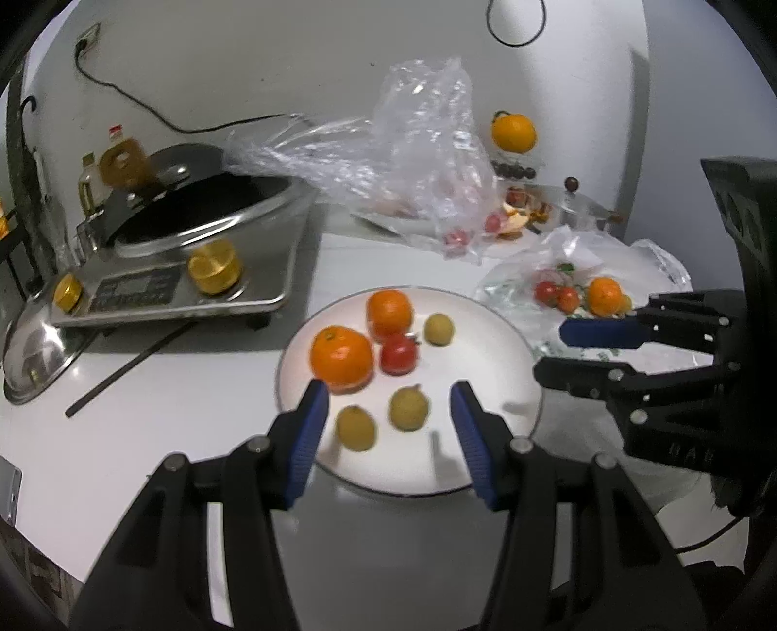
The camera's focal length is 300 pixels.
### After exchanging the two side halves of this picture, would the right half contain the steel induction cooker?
Yes

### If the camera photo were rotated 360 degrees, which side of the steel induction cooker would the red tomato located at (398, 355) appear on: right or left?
Right

